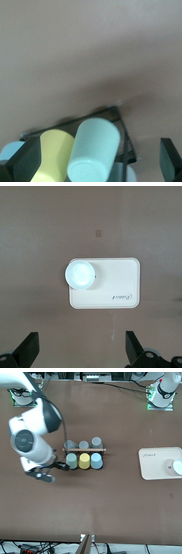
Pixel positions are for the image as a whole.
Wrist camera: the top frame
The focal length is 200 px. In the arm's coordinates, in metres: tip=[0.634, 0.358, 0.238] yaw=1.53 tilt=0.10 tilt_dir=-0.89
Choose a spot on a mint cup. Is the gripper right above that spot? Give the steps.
Mint cup: at (95, 152)
Going straight down, the gripper lands at: (118, 75)
Offset right in the picture ~ -0.021 m
Offset up in the picture ~ -0.067 m
Picture right, in the arm's axes = (cos(yaw), sin(yaw)) = (cos(1.53), sin(1.53)) = (0.041, 0.999)
Picture up, in the arm's axes = (-sin(yaw), cos(yaw)) = (-0.999, 0.041)
Move = offset right * picture right + offset up * picture up = -0.021 * (0.041, 0.999) + (-0.067) * (-0.999, 0.041) = (0.066, -0.024) m
Goal = tip + move = (0.634, 0.358) + (0.066, -0.024) = (0.700, 0.334) m
Length of the move = sqrt(0.066**2 + (-0.024)**2) = 0.070 m
Lined up (within 0.02 m)? 0.070 >= 0.02, so no
